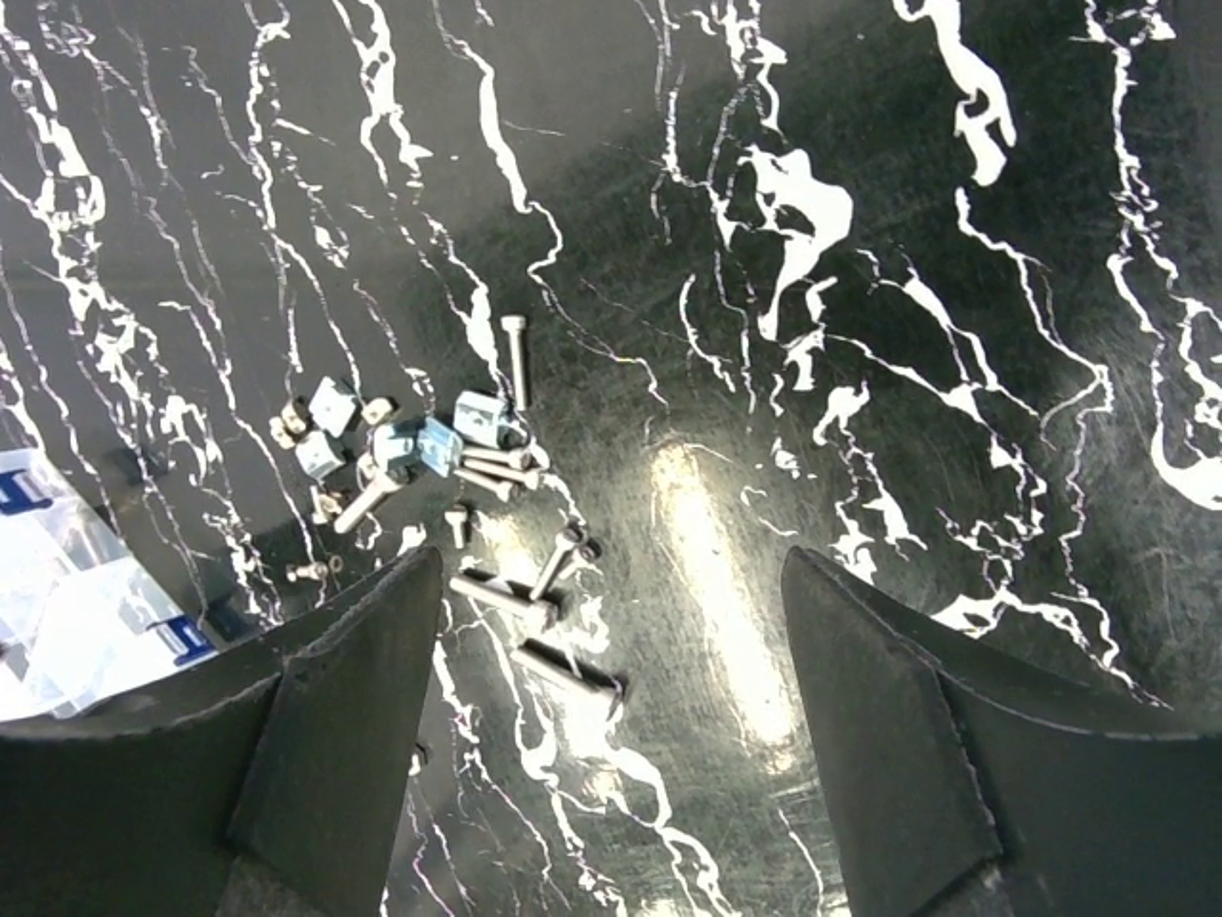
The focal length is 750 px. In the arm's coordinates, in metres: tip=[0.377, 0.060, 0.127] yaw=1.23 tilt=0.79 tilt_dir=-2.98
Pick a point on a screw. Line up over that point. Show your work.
Screw: at (516, 323)
Where the gripper would land: (761, 461)
Gap right in the image ~ -0.091 m
Gap up in the image ~ 0.046 m
Image right, in the arm's axes = (cos(yaw), sin(yaw)) = (cos(1.23), sin(1.23)) = (0.334, 0.942)
Image up, in the arm's axes = (-sin(yaw), cos(yaw)) = (-0.942, 0.334)
Move = gap right * image right + gap up * image up = -0.091 * (0.334, 0.942) + 0.046 * (-0.942, 0.334) = (-0.074, -0.070) m
Goal = tip + move = (0.377, 0.060) + (-0.074, -0.070) = (0.303, -0.010) m
Length of the move = sqrt((-0.074)**2 + (-0.070)**2) = 0.102 m
Lined up before moving (within 0.02 m)? 0.102 >= 0.02, so no
